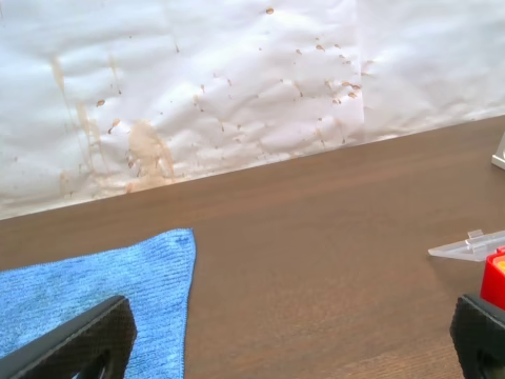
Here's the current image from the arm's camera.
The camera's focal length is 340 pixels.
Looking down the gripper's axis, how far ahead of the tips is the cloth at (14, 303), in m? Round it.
0.19 meters
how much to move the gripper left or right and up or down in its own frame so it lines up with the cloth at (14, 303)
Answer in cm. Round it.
31 centimeters left / 20 centimeters down
